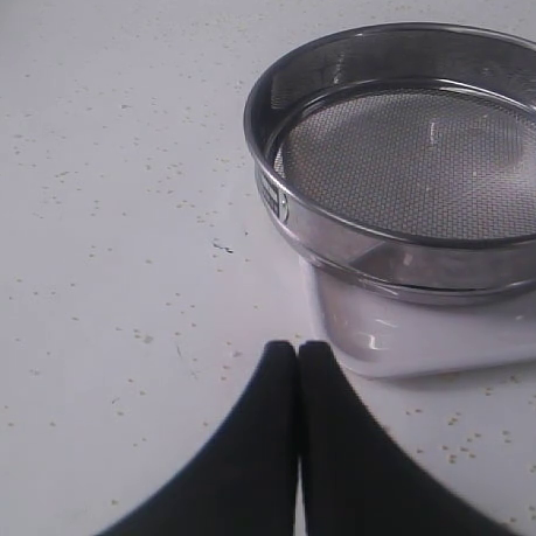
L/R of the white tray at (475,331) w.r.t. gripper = right
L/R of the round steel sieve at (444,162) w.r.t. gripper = right
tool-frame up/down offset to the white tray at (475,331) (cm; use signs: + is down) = 7.1
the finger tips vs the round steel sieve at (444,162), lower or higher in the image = lower
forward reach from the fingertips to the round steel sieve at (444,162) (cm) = 24.2
